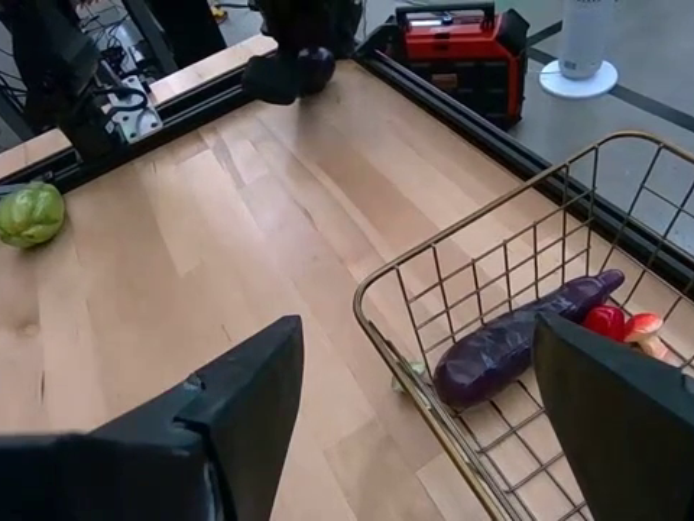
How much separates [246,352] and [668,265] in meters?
0.38

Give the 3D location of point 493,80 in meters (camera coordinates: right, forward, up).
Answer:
(0.509, 1.607, 0.624)

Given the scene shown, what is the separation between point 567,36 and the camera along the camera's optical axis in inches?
69.94

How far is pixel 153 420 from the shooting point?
0.06 meters

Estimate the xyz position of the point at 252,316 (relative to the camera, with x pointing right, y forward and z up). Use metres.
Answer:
(-0.085, 0.428, -0.050)

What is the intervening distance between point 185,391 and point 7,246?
63.6 centimetres

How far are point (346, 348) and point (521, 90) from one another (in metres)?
1.56

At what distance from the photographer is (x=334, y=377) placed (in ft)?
1.22

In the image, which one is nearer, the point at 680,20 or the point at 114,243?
the point at 114,243

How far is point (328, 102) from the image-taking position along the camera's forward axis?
62.4 centimetres

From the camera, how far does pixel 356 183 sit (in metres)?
0.51

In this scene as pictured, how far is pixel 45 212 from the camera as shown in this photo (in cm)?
54.4

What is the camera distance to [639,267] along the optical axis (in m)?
0.37

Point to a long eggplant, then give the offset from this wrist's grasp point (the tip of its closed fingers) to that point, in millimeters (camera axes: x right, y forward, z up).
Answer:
(521, 340), offset (105, 212, -37)

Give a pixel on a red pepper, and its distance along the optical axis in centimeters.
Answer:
[603, 322], 32.4 centimeters

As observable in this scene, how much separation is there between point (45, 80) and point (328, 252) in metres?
0.38

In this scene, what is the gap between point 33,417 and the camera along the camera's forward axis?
413 mm

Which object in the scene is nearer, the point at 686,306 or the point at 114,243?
the point at 686,306

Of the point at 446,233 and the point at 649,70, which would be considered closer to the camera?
the point at 446,233
